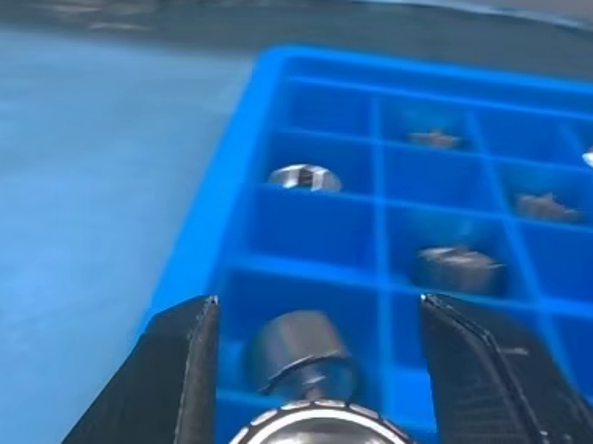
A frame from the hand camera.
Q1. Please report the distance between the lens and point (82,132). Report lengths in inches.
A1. 14.1 inches

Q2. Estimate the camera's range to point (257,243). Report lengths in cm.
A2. 25.4 centimeters

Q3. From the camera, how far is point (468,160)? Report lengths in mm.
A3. 287 millimeters

